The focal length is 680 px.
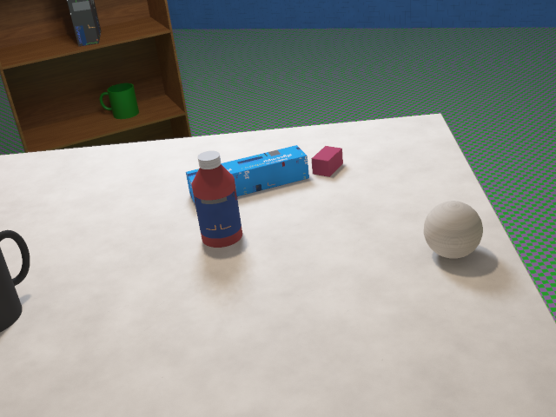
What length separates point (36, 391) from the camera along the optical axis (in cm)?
73.7

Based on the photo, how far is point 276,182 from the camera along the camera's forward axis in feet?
3.552

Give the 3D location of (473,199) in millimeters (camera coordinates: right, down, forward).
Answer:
(285, -13, 991)

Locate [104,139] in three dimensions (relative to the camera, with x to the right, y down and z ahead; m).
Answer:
(-0.619, -0.247, 2.433)

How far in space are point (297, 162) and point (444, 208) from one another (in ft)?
0.991

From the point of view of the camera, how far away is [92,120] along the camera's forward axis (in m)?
2.306

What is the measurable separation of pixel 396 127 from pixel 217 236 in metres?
0.461

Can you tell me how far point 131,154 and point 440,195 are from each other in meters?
0.570

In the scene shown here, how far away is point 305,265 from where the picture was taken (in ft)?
2.921

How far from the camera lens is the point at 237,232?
3.123 ft

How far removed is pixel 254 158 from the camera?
3.570 feet

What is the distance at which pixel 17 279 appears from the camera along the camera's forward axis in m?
0.877

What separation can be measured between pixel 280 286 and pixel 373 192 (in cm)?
26.2

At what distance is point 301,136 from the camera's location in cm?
124.3

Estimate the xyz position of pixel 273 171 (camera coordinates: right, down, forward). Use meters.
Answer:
(-0.007, -0.058, 1.071)

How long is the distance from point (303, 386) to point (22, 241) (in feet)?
1.355

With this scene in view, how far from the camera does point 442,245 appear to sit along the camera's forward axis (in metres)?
0.837
